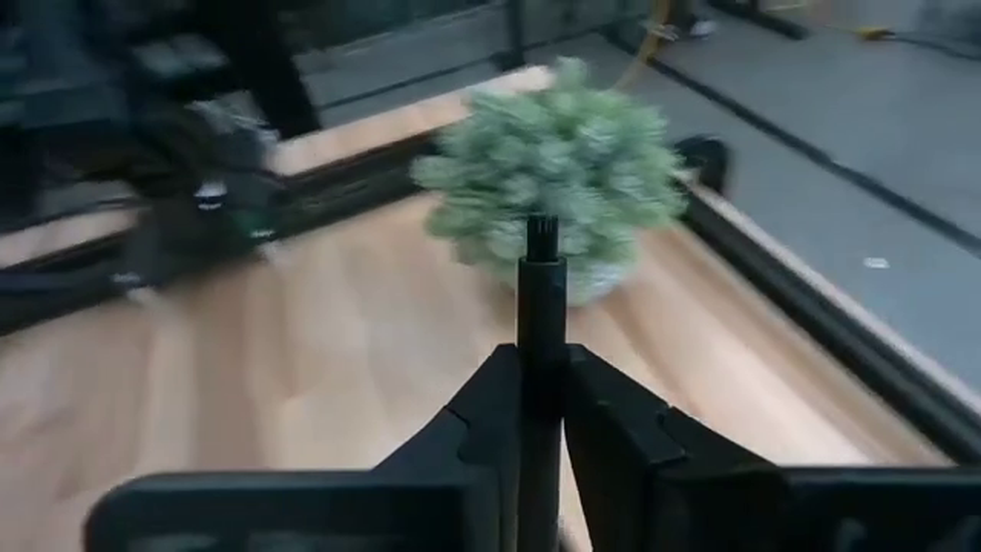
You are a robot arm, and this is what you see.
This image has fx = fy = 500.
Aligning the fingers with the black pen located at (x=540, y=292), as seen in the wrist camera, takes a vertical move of 2 cm up.
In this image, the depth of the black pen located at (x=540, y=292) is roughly 10 cm.
